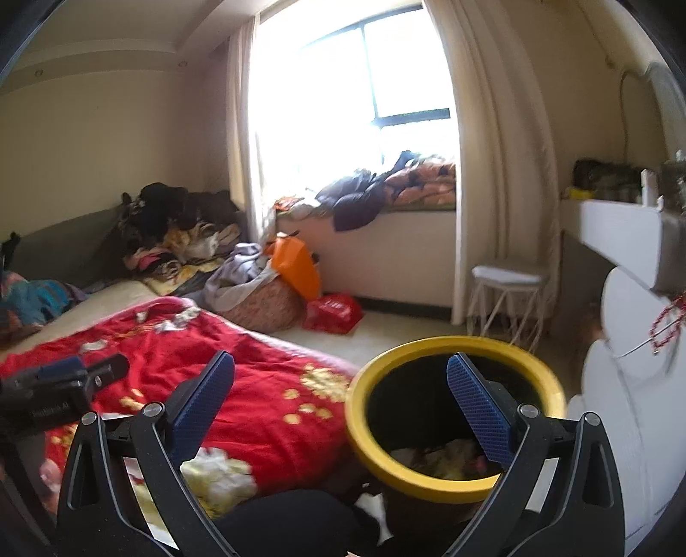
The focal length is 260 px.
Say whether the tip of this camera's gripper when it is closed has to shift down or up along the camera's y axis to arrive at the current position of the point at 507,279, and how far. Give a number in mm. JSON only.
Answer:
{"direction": "up", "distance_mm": 44}

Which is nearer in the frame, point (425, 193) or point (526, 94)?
point (526, 94)

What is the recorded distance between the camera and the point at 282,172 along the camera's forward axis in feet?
6.870

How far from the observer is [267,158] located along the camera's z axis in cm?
184.9

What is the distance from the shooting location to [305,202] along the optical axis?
1.827m

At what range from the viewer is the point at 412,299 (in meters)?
1.568

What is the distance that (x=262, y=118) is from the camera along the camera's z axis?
1737 millimetres

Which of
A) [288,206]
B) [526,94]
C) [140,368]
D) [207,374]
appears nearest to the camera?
[207,374]

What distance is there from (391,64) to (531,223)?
1.864m

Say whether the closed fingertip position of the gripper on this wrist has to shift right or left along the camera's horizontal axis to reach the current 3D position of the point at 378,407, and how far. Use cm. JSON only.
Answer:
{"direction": "right", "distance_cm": 4.8}

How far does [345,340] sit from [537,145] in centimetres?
142.7

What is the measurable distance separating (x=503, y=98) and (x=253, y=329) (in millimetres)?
1873

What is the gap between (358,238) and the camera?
1.628 m

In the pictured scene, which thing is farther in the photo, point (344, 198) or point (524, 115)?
point (344, 198)

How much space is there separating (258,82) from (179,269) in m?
1.622

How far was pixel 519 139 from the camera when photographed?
87.3 cm

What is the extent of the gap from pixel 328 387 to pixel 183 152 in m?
2.870

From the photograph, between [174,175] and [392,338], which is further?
[174,175]

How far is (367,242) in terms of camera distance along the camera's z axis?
1605mm

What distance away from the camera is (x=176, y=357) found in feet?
1.323

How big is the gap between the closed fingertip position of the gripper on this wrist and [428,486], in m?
0.150

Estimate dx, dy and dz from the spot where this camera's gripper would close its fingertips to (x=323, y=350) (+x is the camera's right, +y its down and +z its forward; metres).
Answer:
(-0.097, 0.326, 1.238)

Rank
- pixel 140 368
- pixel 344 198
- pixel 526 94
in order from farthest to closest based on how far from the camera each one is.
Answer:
1. pixel 344 198
2. pixel 526 94
3. pixel 140 368

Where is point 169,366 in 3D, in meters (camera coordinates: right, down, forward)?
(-0.307, 0.152, 0.380)

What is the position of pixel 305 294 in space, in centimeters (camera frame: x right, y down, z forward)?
(-23.0, 8.2, 167.1)

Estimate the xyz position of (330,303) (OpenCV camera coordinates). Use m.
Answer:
(-0.067, 0.132, 1.645)

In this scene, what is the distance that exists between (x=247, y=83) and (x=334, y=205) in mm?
1290
